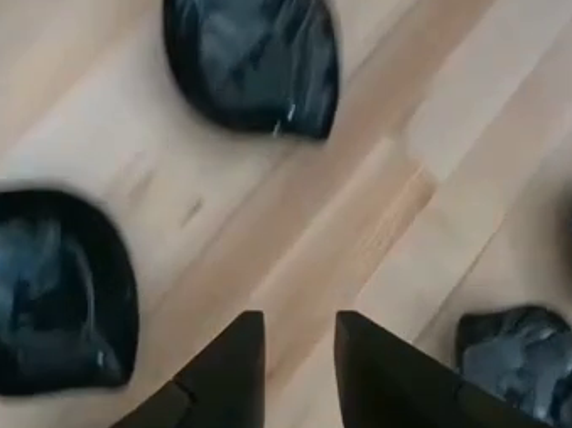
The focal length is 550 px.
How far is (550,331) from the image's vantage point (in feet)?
0.99

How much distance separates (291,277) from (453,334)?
0.10 metres

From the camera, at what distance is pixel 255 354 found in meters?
0.08

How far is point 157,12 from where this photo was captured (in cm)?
26.8

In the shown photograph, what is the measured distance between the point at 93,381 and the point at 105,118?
0.12 meters

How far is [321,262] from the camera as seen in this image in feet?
0.94

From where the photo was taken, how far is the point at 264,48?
258mm

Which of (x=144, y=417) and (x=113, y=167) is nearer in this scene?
(x=144, y=417)

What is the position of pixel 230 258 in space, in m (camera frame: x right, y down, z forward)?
(-0.028, 0.023, 0.272)

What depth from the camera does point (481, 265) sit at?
1.048 feet

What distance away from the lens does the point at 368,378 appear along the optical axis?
8.4 centimetres

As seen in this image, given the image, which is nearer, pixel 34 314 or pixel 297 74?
pixel 34 314

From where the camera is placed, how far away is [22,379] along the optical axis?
219mm

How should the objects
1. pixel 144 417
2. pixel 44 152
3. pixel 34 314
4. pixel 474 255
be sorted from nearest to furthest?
1. pixel 144 417
2. pixel 34 314
3. pixel 44 152
4. pixel 474 255

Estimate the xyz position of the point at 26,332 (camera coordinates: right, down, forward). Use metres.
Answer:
(-0.107, 0.049, 0.215)

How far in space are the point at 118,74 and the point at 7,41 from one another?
0.05m

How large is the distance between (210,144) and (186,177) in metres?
0.02

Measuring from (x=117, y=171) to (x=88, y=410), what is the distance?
11.3cm

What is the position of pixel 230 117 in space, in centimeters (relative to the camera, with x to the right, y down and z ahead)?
(-2.7, -4.5, 25.8)

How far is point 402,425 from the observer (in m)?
0.07

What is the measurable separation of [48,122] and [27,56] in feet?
0.10

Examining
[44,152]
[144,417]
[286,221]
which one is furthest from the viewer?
[286,221]

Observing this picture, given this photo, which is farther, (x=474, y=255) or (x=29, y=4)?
(x=474, y=255)
